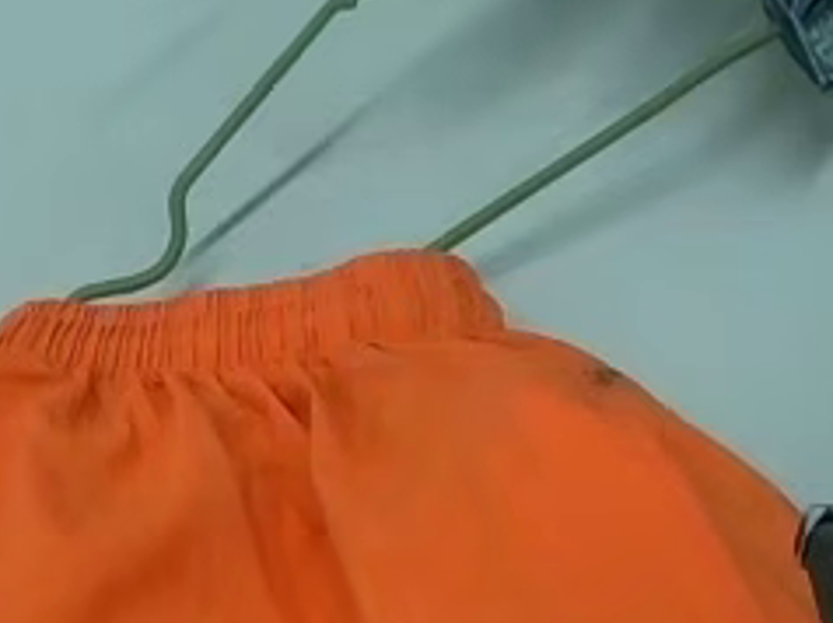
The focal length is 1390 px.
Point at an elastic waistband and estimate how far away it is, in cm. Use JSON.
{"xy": [397, 295], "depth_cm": 31.8}
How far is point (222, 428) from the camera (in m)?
0.308
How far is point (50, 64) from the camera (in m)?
0.476
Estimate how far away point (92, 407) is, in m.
0.318
